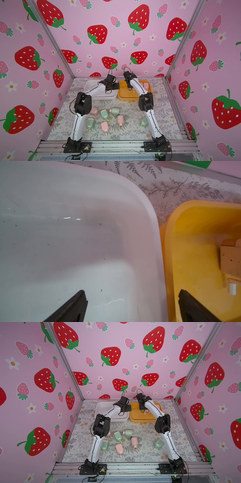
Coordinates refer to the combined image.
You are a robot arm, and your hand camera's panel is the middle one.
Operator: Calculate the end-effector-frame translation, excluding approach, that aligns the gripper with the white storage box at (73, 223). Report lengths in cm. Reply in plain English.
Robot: I'd say 8.6 cm left and 4.2 cm up.
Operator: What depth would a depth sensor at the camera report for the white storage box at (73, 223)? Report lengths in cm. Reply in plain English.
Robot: Roughly 13.9 cm.
